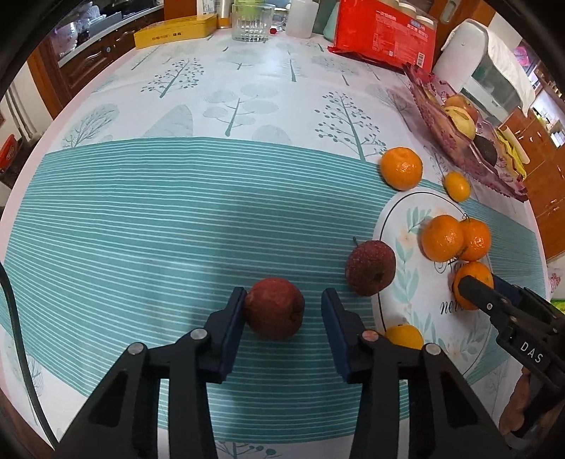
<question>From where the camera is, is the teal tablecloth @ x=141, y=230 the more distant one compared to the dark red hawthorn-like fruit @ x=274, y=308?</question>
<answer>Yes</answer>
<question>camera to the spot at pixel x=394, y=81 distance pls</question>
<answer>Close to 308 millimeters.</answer>
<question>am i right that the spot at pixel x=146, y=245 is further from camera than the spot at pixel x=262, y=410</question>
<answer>Yes</answer>
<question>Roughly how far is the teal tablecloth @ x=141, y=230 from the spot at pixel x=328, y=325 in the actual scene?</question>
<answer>Approximately 136 millimeters.</answer>
